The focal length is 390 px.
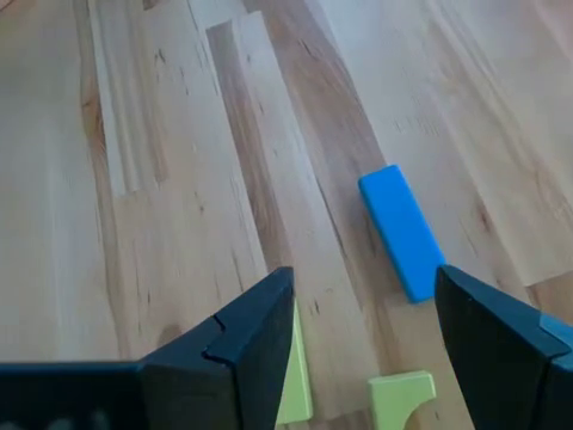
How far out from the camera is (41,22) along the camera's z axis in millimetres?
334

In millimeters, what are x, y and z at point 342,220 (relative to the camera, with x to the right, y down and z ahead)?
(34, 3, 228)

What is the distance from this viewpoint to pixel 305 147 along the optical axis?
248 mm

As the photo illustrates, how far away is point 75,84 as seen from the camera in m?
0.30

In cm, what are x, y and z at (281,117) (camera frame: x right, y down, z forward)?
(-0.3, -6.4, 25.8)

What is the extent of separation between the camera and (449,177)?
0.726ft

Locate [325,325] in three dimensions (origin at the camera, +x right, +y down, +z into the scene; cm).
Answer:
(2.2, 6.1, 21.3)

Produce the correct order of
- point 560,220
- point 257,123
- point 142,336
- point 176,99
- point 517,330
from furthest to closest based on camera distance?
point 176,99, point 257,123, point 142,336, point 560,220, point 517,330

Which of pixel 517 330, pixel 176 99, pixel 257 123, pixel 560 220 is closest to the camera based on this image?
pixel 517 330

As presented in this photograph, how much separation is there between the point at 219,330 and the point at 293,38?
252 mm

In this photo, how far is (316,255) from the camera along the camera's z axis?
0.23m

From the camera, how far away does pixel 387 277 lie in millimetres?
213

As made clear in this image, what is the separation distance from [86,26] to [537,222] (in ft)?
1.17

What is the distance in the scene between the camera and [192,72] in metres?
0.29

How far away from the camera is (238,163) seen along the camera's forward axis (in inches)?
10.02

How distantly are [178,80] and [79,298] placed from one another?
159mm

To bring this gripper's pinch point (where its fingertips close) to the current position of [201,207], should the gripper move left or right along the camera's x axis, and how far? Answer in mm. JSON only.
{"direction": "left", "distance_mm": 76}

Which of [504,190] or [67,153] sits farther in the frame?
[67,153]

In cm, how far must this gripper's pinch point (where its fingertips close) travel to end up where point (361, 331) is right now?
11.1

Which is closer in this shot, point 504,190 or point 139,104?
point 504,190

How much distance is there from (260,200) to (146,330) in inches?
3.98

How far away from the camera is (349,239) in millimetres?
224

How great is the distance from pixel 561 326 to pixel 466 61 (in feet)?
0.74

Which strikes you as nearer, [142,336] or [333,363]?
[333,363]

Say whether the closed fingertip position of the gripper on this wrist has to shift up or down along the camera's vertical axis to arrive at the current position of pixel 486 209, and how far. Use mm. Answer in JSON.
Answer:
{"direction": "up", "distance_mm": 22}

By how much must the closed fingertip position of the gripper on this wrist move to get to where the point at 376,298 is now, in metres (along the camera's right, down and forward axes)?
(0.028, 0.027, 0.104)

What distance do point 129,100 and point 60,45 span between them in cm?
8.8
